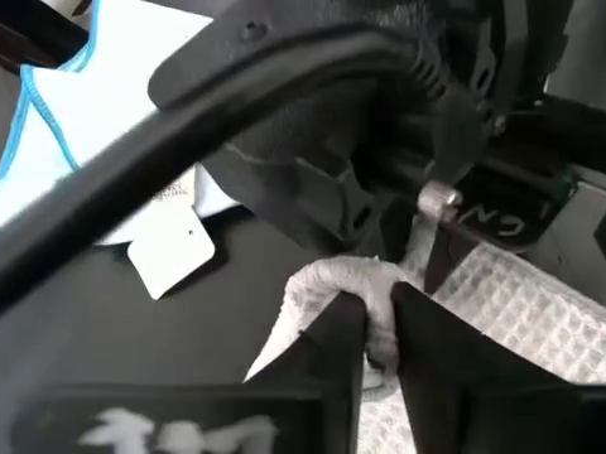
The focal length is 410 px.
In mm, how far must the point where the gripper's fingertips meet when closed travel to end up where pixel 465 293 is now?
87

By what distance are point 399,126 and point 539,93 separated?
70 millimetres

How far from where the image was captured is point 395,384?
0.10 metres

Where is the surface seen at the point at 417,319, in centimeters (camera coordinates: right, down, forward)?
(2.3, 1.9, 8.1)

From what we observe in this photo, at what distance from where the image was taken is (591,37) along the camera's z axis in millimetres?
198

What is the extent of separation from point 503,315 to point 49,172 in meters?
0.27

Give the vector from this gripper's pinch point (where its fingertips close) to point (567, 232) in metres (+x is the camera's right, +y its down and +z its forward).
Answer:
(0.099, -0.016, 0.065)

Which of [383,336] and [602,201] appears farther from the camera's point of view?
[602,201]

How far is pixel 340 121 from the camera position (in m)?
0.09

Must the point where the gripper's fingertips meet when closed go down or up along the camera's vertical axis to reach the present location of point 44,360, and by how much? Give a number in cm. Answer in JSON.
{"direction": "down", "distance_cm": 5.8}

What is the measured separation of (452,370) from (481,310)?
12.3 centimetres

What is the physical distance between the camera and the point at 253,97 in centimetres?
6.6

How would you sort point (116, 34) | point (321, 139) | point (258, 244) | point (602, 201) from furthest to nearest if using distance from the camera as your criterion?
1. point (116, 34)
2. point (258, 244)
3. point (602, 201)
4. point (321, 139)

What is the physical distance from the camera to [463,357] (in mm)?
63

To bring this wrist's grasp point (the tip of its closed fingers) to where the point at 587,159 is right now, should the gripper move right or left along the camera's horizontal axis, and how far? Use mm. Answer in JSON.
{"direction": "right", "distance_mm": 68}

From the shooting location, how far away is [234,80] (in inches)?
2.58

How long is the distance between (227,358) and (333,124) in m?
0.15

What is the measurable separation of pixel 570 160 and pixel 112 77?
0.25 m

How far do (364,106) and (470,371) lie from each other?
0.189 feet

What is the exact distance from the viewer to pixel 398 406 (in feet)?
0.55

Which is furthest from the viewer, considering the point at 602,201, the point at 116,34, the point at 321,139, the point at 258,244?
the point at 116,34

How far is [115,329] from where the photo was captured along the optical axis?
0.24 meters

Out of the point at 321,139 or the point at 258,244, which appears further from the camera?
the point at 258,244

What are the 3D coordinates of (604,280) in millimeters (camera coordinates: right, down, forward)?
(128, 23, 162)

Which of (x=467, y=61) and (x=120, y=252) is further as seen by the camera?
(x=120, y=252)

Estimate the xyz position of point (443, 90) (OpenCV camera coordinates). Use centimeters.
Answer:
(3.0, -2.9, 8.5)

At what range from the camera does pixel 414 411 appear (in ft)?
0.28
